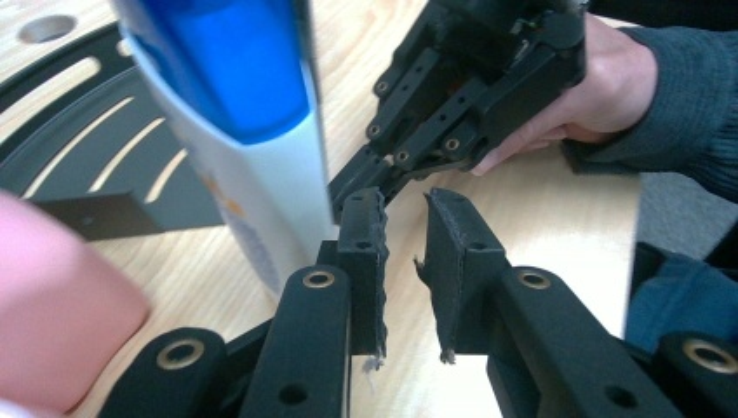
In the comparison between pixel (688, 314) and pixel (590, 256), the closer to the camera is pixel (590, 256).
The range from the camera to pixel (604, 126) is 197 millimetres.
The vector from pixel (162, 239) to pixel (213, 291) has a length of 50 millimetres.
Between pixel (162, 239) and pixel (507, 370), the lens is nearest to pixel (507, 370).
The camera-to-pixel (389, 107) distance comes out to 177 millimetres.
